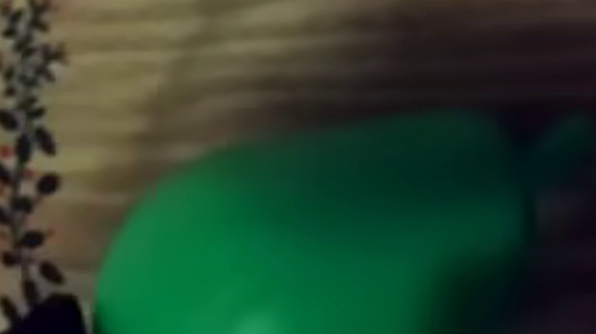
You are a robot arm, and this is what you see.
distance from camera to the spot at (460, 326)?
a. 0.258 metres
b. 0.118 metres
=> b
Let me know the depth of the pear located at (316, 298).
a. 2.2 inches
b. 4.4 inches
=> b
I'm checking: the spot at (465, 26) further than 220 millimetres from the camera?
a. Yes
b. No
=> b
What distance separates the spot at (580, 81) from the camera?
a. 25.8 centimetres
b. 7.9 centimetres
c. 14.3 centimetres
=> c
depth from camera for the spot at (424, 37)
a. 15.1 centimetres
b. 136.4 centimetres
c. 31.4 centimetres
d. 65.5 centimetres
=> a
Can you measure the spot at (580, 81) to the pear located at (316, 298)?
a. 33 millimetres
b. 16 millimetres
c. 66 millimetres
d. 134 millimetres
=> c
